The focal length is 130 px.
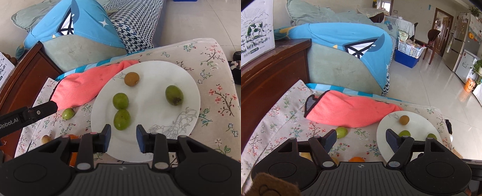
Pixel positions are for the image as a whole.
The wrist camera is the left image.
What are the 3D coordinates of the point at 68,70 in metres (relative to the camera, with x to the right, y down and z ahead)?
(-0.229, -0.120, 0.538)

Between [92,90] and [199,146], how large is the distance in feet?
0.91

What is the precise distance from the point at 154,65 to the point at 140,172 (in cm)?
24.2

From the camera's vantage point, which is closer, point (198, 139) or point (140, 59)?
point (198, 139)

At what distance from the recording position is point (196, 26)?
0.77 meters

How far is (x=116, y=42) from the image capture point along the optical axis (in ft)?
1.22

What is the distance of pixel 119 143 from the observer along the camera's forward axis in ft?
0.68

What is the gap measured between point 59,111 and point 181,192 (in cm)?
38.7

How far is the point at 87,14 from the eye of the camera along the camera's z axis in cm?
29.4

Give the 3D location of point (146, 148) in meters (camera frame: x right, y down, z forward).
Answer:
(0.019, 0.038, 0.093)

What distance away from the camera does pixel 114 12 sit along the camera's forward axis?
0.49 metres

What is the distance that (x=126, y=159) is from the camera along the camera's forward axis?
18.0cm

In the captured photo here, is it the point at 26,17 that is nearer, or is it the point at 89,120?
the point at 89,120

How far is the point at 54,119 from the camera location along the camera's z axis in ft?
1.15

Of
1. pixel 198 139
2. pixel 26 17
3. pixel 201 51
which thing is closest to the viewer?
pixel 198 139

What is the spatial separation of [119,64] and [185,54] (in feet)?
0.51

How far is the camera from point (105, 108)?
266 mm
